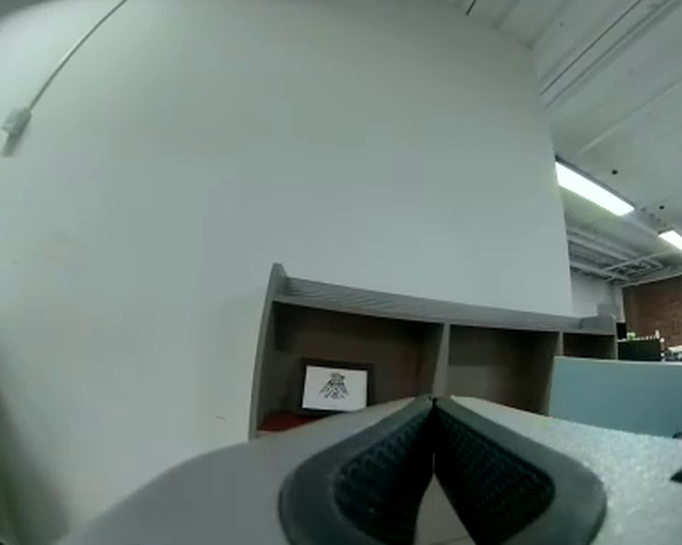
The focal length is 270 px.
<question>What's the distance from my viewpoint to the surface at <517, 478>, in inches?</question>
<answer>2.1 inches.</answer>
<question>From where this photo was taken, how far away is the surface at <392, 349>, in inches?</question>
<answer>22.2 inches.</answer>
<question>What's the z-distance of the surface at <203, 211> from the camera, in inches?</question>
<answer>23.6 inches.</answer>
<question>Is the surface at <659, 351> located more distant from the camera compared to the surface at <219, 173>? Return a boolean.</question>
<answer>True</answer>
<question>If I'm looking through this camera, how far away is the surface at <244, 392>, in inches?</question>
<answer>20.7 inches.</answer>
